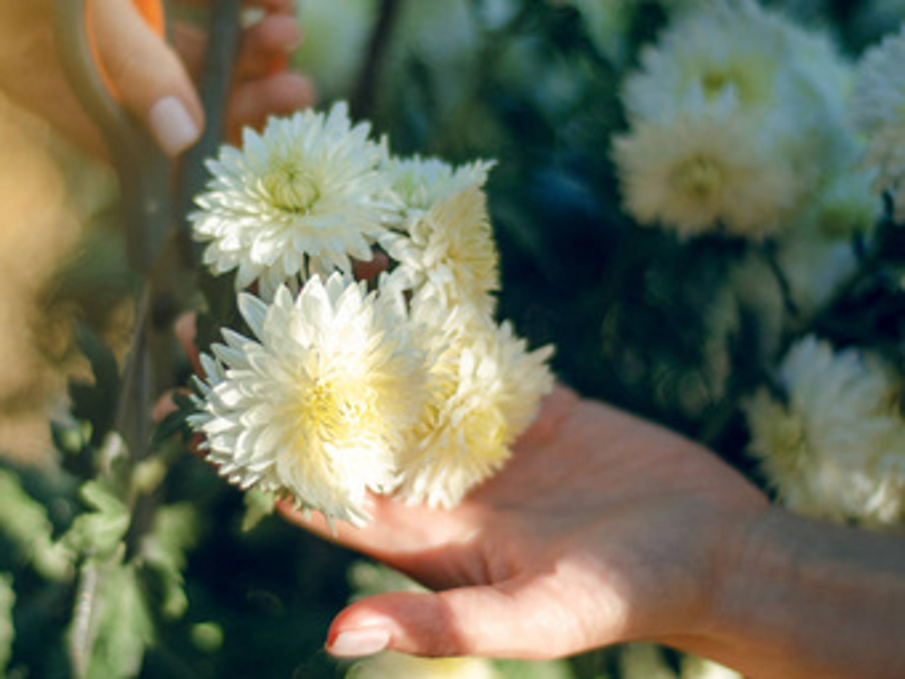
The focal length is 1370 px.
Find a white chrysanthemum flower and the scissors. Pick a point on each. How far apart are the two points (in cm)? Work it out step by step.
White chrysanthemum flower: pixel (312, 398), depth ≈ 38.4 cm
Scissors: pixel (131, 139), depth ≈ 47.6 cm
Offset in the image plane ≈ 10.3 cm
Depth offset = 47.6 - 38.4 = 9.2 cm
Straight-line distance = sqrt(offset in the image plane^2 + depth offset^2) = sqrt(10.3^2 + 9.2^2) = 13.8 cm
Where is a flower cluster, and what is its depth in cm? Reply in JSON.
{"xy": [347, 334], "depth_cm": 38.1}
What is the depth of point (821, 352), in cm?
51.8
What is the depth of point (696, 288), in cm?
56.3
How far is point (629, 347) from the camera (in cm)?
56.7
